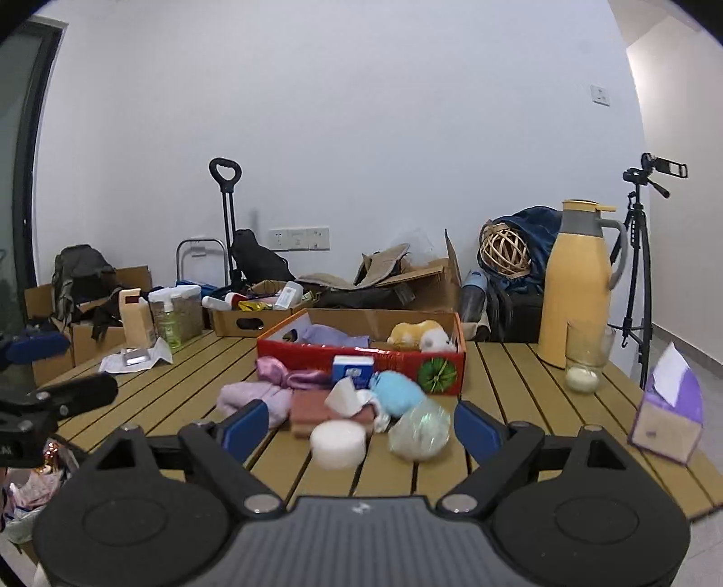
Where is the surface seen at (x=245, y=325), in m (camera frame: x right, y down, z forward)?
(-0.269, -0.003, 0.743)

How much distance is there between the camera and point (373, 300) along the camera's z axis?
76.8cm

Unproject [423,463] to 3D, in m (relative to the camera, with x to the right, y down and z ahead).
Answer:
(0.065, 0.145, 0.335)

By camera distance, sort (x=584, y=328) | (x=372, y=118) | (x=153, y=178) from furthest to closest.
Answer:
(x=153, y=178), (x=372, y=118), (x=584, y=328)

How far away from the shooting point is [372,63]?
1014mm

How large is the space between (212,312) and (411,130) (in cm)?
93.5

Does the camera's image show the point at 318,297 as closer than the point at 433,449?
No

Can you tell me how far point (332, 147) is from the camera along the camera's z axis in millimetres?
1147

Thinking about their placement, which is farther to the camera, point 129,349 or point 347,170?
point 347,170

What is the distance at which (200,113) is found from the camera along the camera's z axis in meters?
1.17

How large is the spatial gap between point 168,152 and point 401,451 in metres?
1.63

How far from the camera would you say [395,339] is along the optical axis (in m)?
0.62

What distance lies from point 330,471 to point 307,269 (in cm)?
106.5

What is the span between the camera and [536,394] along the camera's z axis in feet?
1.50

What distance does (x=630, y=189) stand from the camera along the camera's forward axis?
0.96 m

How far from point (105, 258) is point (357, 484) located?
6.288 ft

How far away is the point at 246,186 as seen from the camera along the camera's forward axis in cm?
124.5

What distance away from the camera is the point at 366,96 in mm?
1063

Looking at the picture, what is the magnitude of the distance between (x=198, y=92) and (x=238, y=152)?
0.43 metres

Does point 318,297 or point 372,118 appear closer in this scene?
point 318,297

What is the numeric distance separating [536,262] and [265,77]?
1285 millimetres

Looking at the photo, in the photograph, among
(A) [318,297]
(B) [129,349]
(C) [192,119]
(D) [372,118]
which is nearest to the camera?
(B) [129,349]

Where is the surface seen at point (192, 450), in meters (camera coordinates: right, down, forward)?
(-0.042, 0.031, 0.073)
